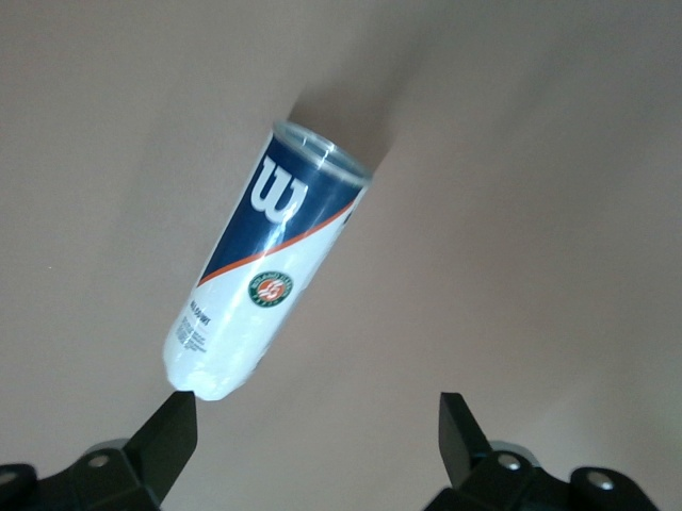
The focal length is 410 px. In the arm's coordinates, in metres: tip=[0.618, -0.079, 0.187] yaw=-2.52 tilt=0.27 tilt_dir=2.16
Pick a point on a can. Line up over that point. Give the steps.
Can: pixel (304, 191)
Where the gripper would land: (333, 254)
Gap right in the image ≈ -0.013 m
Gap up in the image ≈ 0.068 m
Image right, in the arm's axes = (cos(yaw), sin(yaw)) = (cos(-2.52), sin(-2.52)) = (-0.813, -0.582)
Image up, in the arm's axes = (-sin(yaw), cos(yaw)) = (0.582, -0.813)
Move = gap right × image right + gap up × image up = -0.013 × (-0.813, -0.582) + 0.068 × (0.582, -0.813) = (0.050, -0.048) m
Target = tip + move = (0.618, -0.079) + (0.050, -0.048) = (0.668, -0.127) m
Length of the move = √(0.050² + (-0.048)²) = 0.069 m
Lined up before moving (within 0.02 m)? 0.069 ≥ 0.02, so no
